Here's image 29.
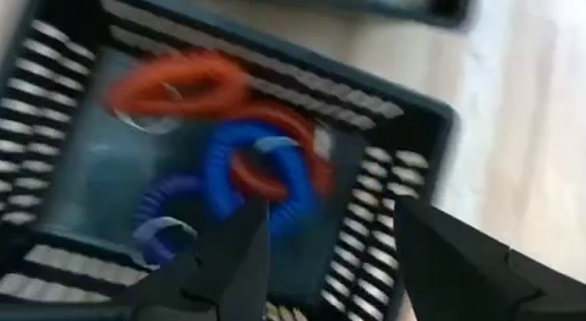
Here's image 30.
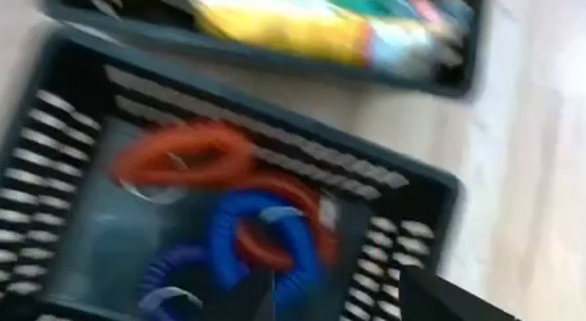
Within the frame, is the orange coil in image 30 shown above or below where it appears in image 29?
Below
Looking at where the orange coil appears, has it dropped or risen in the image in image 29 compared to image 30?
Risen
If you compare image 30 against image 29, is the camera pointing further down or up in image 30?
Up
